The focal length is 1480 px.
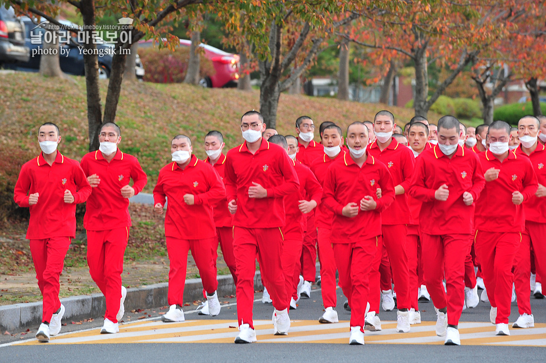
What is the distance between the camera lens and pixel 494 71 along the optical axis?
70937mm

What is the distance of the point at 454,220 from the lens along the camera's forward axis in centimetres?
1449

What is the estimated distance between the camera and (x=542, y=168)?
17.1 metres

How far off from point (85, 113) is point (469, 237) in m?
27.3

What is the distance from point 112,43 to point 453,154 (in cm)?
2264

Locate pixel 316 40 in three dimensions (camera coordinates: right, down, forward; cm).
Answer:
(94, -309, 3234)

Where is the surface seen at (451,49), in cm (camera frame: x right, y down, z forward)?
(480, -355, 3981)

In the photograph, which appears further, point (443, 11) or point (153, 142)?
point (153, 142)

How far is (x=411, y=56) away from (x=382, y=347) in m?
25.1

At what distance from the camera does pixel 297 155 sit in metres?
21.2

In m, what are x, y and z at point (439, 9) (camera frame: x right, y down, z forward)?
(3.49, -3.61, 31.02)

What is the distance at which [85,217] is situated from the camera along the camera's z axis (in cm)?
1633

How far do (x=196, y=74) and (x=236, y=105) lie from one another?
8.12ft

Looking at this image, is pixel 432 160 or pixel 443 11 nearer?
pixel 432 160

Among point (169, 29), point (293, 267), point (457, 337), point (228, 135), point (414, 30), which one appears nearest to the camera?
point (457, 337)

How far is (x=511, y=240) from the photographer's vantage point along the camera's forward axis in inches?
604

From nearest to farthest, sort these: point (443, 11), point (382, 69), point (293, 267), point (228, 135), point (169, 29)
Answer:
point (293, 267)
point (169, 29)
point (443, 11)
point (228, 135)
point (382, 69)

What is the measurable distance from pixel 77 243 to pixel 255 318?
9.28m

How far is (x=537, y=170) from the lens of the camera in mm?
17172

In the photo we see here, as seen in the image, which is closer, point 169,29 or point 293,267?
point 293,267

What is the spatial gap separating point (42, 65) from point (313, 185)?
2942 centimetres

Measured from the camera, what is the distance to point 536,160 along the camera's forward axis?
1720 centimetres

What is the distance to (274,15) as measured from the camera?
2441 cm
